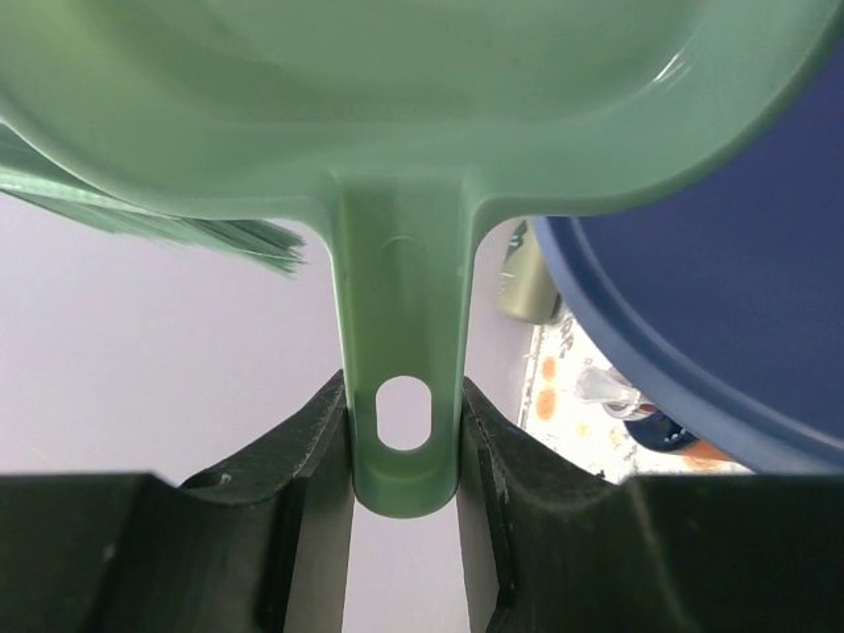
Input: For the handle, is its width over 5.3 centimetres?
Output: No.
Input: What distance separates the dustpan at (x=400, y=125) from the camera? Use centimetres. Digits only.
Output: 10
